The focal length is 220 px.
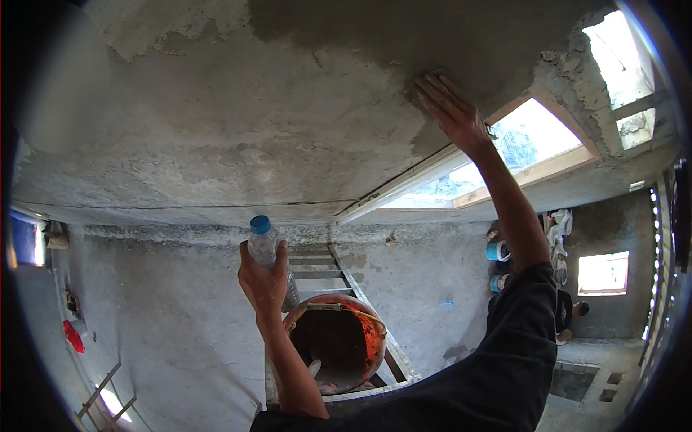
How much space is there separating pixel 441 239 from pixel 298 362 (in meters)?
2.59

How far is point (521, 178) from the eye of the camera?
0.89m

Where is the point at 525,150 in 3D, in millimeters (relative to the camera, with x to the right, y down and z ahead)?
(2540, -939, 2353)

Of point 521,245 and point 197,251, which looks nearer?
point 521,245

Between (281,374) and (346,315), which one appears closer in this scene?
(281,374)

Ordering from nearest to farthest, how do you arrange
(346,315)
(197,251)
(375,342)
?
1. (375,342)
2. (346,315)
3. (197,251)

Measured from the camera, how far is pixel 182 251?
1.74 m

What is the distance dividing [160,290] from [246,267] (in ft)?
7.33

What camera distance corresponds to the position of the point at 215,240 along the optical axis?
6.160 feet

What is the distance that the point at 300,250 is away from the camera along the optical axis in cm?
216.2

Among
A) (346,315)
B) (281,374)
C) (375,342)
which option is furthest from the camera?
(346,315)

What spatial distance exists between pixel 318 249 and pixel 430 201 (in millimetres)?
1237

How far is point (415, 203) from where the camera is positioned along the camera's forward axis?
4.591 feet

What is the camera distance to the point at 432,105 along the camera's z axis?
0.28 metres

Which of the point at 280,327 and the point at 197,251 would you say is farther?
the point at 197,251

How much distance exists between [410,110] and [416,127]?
7.2cm

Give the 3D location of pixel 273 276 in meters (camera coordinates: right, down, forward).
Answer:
(-0.119, 0.095, 0.327)

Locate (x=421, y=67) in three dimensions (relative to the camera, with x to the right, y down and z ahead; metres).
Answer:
(0.107, -0.219, 0.263)

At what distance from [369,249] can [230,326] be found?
167.2cm

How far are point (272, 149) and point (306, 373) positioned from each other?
0.51m

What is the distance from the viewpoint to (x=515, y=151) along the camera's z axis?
2252mm

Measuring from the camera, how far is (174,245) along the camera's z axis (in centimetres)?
171.1

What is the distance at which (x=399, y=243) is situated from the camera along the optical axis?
7.923 feet
